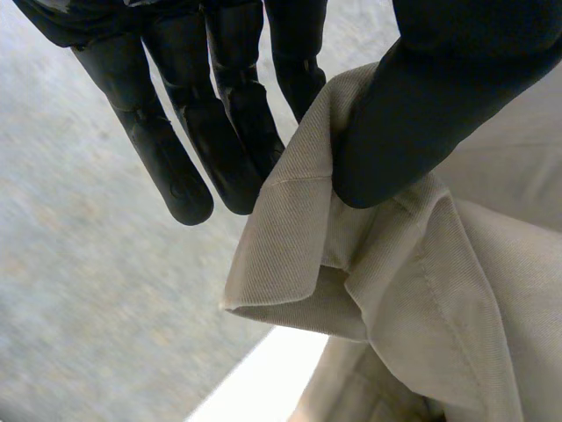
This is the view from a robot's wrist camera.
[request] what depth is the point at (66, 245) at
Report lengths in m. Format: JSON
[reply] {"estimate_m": 0.602}
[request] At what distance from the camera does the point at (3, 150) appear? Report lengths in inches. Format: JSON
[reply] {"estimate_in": 23.0}
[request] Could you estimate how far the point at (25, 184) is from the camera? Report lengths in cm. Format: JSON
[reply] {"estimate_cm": 59.1}
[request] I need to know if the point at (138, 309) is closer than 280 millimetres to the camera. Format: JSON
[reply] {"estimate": false}
